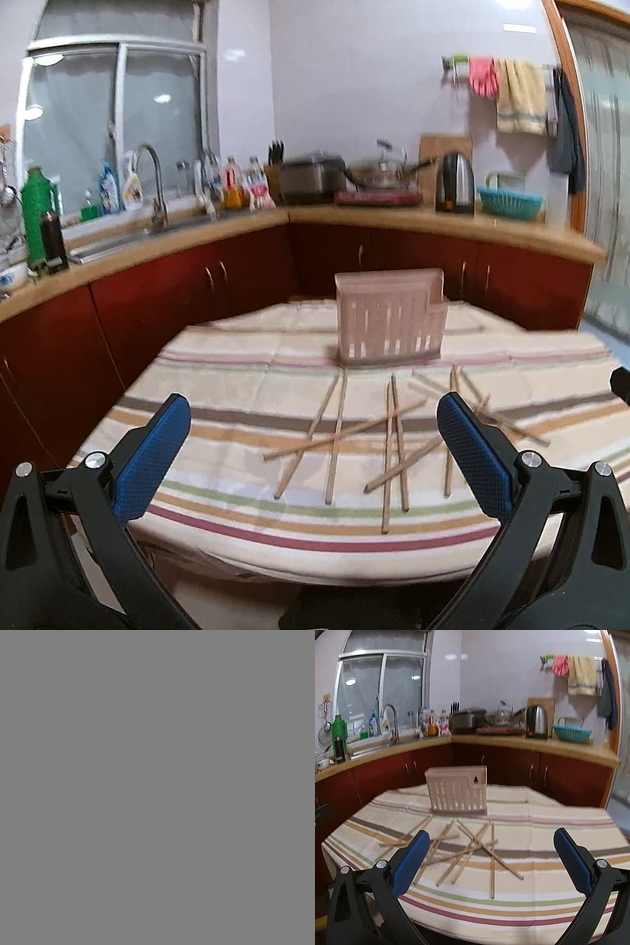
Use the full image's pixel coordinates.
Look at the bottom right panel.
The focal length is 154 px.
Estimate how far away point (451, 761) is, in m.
1.203
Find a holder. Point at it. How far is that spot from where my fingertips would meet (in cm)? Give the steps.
Where the fingertips would meet: pixel (492, 831), depth ≈ 12.9 cm
Holder: pixel (457, 791), depth ≈ 45.0 cm
Ahead = object depth − fingertip depth = 45.0 − 12.9 = 32.1 cm
Right of the fingertips ≈ -10.2 cm
Down from the fingertips ≈ -2.8 cm
Total distance = √(ahead² + right² + down²) = √(32.1² + (-10.2)² + (-2.8)²) = 33.8 cm
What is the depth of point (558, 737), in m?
0.967
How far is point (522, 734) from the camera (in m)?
1.170
